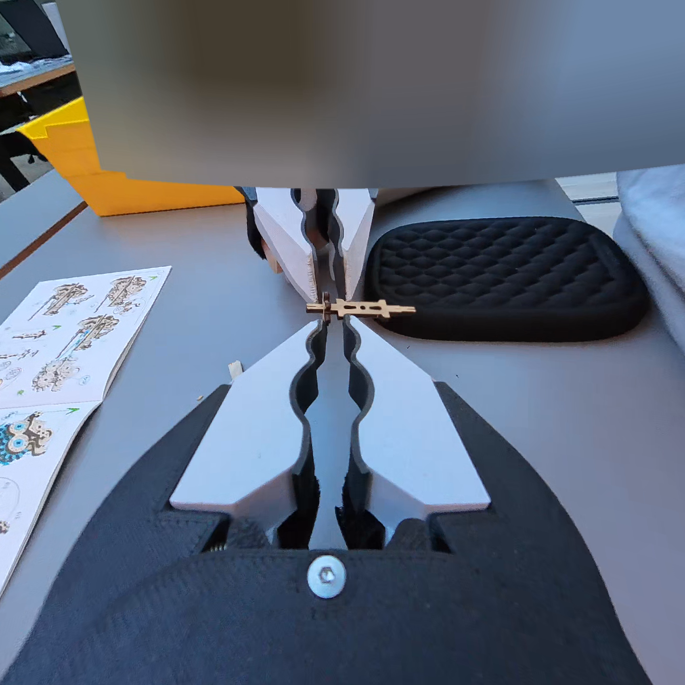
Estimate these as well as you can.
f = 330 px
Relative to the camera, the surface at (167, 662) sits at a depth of 4.1 cm.
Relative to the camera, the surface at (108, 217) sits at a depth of 41.3 cm.
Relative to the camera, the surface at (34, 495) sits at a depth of 17.4 cm.
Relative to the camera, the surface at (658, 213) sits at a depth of 19.8 cm.
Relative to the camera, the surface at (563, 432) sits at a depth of 17.2 cm.
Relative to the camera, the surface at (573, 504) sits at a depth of 14.9 cm.
